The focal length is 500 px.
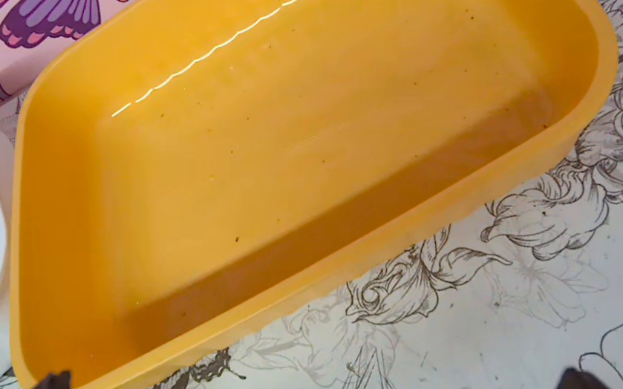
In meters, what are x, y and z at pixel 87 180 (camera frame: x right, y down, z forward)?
(-0.177, -0.013, 0.399)

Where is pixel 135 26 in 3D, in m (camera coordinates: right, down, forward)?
(-0.137, -0.123, 0.376)

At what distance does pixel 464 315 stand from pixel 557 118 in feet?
0.385

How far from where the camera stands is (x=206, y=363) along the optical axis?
325mm

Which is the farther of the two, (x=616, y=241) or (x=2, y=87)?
(x=2, y=87)

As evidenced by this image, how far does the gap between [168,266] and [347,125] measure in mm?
154

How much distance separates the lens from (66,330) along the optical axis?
323mm

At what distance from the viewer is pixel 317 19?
1.245 ft

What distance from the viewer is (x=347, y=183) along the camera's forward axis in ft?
1.067

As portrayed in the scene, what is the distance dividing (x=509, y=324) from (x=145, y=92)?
12.51 inches

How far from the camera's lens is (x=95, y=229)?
0.384m

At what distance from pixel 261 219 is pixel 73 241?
0.137 metres

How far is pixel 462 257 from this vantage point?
286 mm

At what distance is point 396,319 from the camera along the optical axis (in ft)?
0.949

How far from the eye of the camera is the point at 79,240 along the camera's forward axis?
0.367m

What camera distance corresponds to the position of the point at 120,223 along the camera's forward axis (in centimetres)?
38.8

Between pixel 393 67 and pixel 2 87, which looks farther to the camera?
pixel 2 87

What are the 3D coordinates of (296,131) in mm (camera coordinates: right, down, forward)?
(-11, -44, 354)

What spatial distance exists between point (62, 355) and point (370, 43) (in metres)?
0.271

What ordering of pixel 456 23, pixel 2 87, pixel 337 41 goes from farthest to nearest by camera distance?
pixel 2 87 > pixel 337 41 > pixel 456 23

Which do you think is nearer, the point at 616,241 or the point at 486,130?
the point at 616,241

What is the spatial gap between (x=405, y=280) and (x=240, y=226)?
0.384ft

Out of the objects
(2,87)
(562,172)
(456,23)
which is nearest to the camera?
(562,172)
